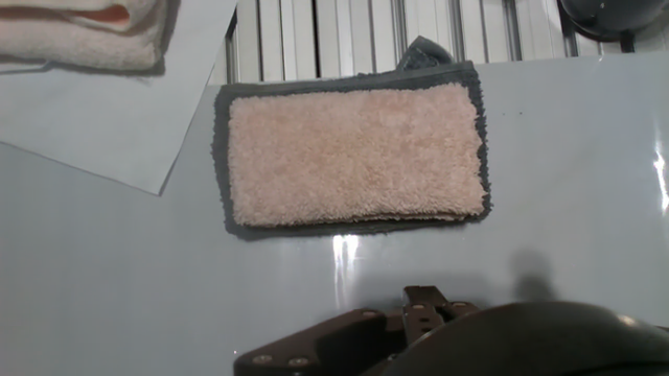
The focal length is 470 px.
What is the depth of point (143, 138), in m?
0.376
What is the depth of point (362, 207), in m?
0.294
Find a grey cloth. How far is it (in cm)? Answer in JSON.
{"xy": [410, 78], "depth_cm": 32.5}
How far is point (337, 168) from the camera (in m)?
0.292
